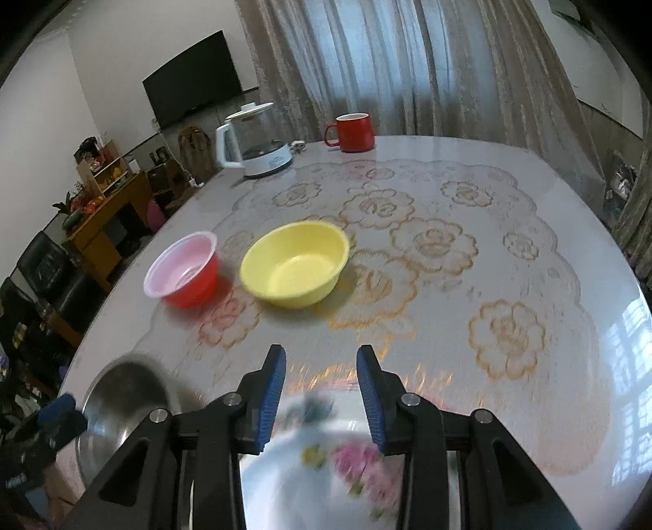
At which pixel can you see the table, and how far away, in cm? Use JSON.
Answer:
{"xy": [509, 253], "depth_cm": 25.0}

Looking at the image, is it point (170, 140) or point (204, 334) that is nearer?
point (204, 334)

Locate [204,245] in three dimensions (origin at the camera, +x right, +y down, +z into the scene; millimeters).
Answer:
(-163, -55, 321)

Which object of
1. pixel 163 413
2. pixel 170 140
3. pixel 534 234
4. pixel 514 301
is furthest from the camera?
pixel 170 140

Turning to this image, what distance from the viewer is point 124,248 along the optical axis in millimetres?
2294

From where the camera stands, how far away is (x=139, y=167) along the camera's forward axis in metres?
2.099

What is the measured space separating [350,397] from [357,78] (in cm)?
175.8

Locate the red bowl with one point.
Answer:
(183, 277)

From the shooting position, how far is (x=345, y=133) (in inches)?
20.26

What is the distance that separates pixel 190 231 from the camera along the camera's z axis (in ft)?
1.477

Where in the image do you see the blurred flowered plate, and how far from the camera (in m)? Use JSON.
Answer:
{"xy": [326, 469], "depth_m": 0.138}

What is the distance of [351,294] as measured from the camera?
26.3 cm

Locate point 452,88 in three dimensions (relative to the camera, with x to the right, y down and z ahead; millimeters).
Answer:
(833, -1244, 1057)

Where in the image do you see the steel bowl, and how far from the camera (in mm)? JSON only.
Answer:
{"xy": [122, 400], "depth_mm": 192}

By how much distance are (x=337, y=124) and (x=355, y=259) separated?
0.417 metres

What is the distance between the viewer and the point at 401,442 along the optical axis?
0.206ft

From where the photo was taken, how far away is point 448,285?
0.243 meters

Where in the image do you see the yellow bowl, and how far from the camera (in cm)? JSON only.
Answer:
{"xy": [296, 265], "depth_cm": 30.5}

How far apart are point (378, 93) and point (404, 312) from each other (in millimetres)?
1636

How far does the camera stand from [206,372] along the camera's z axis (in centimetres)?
23.1

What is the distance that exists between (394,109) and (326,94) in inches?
18.37

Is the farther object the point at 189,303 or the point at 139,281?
the point at 139,281
